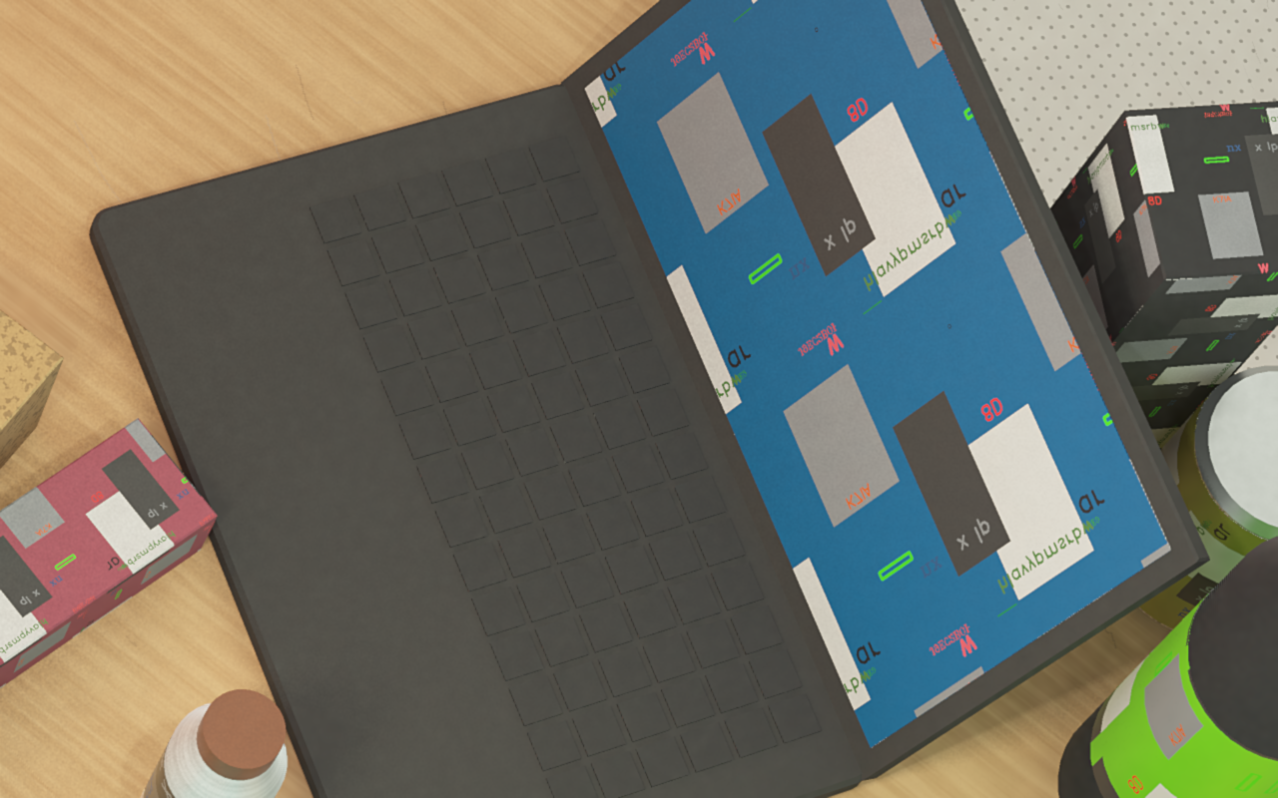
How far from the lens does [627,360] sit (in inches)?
83.70

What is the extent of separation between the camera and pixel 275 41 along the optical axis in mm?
2156

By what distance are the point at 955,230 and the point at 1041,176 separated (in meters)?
1.259

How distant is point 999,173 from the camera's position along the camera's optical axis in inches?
79.24

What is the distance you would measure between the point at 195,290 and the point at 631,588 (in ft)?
0.668

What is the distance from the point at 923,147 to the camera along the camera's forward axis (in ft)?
6.685

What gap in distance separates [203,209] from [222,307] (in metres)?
0.042

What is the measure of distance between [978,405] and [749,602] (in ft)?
0.440

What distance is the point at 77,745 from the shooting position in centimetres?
202.1

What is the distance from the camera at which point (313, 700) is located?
6.689 ft

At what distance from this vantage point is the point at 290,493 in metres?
2.069

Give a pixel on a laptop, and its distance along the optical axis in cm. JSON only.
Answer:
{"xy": [654, 417], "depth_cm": 211.9}

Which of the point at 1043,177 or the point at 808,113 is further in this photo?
the point at 1043,177

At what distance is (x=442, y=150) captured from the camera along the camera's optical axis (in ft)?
7.030

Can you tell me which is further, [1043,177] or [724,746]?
[1043,177]

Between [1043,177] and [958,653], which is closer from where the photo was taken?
[958,653]

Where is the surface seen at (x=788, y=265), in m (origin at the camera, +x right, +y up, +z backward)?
(0.058, 0.051, -2.090)

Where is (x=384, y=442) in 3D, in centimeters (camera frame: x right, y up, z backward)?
(-9.8, -1.7, -208.7)
